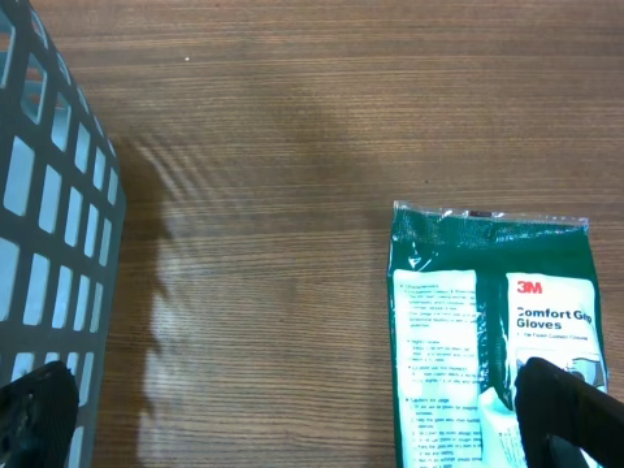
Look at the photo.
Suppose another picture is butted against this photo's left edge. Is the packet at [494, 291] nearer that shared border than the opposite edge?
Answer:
no
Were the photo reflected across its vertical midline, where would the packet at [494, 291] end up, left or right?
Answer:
left
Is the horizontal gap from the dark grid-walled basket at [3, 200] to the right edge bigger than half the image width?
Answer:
yes
